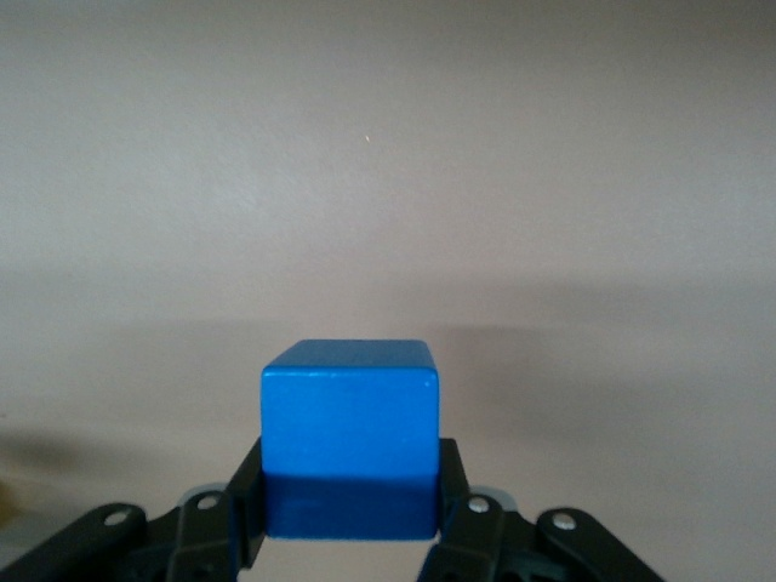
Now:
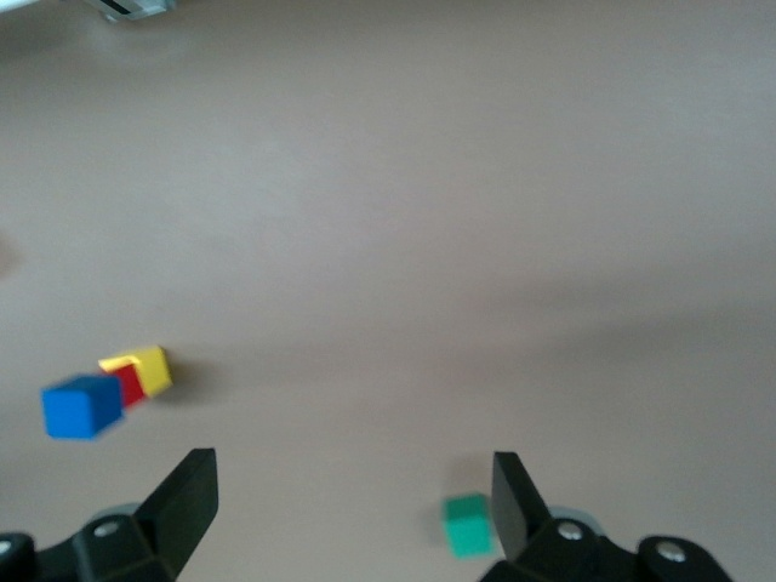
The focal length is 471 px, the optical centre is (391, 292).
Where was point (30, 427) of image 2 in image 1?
out of view
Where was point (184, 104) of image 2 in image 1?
[118, 93]
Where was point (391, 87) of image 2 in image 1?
[481, 154]
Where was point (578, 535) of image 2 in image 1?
on the gripper
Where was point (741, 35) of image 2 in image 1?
out of view
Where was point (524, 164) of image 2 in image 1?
[674, 337]
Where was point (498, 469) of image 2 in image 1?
on the gripper
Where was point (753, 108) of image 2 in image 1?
out of view
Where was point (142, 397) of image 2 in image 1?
out of view
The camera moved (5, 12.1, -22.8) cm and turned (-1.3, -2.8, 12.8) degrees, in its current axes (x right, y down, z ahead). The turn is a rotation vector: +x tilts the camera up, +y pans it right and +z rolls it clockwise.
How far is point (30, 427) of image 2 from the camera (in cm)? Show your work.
In image 1: out of view, so can't triangulate
Depth ≈ 63.0 cm
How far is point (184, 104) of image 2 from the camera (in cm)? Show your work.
In image 1: (118, 93)
Lens distortion: small
With the camera's turn undone = (118, 93) rotated by (1.3, 2.8, -12.8) degrees = (108, 148)
Shift in x = 108 − 184 = -76 px
Pixels from centre = 108 − 391 = -283 px
Depth = (focal length × move right − pixels from centre × move ahead) / shift = (471 × 5 − (-283) × (-22.8)) / (-76) = (2355 − 6452.4) / (-76) = -4097.4 / (-76) = 53.9 cm
